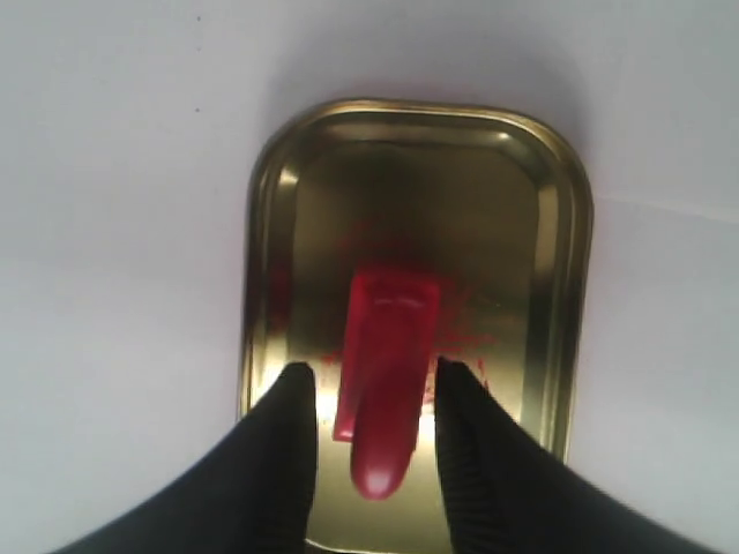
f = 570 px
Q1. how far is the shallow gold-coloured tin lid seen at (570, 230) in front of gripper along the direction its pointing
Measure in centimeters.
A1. About 4.3 centimeters.

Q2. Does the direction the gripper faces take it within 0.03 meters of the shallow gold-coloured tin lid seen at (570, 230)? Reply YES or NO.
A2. NO.

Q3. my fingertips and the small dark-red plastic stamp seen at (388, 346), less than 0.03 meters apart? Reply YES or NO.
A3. YES.

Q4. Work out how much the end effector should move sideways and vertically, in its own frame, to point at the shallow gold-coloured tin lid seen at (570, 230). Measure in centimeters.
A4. 5.2 centimeters to the right, 2.4 centimeters up.

